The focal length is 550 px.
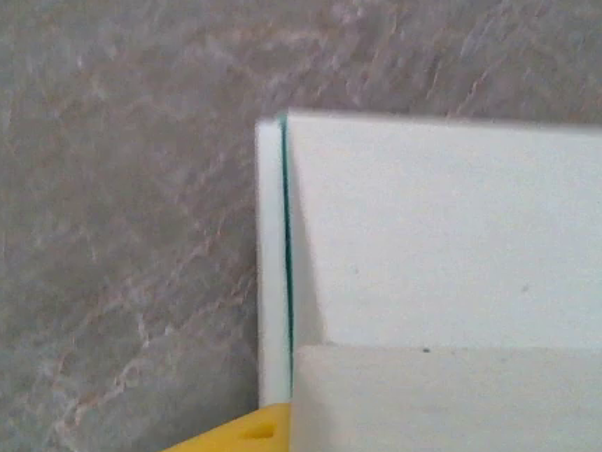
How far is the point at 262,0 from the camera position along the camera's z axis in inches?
8.60

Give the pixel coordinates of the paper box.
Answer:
(510, 241)

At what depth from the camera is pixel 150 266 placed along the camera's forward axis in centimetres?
17.1

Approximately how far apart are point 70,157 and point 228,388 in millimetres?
91

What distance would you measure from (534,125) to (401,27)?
6.7cm

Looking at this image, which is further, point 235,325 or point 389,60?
point 389,60

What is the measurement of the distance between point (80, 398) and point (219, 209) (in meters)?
0.070

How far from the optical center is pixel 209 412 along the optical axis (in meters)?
0.159

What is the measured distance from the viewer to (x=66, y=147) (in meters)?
0.180

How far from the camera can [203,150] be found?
0.189 metres

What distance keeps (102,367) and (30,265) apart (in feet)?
0.126

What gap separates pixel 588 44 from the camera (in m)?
0.243

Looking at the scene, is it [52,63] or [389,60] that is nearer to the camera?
[52,63]

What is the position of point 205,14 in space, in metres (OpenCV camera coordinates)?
(-0.037, -0.082, 0.211)

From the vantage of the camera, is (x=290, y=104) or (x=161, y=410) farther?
(x=290, y=104)

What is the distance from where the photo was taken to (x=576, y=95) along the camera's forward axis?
0.230m

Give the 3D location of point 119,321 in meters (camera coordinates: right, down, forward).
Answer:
(-0.054, 0.028, 0.164)

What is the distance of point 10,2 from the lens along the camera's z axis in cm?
19.7
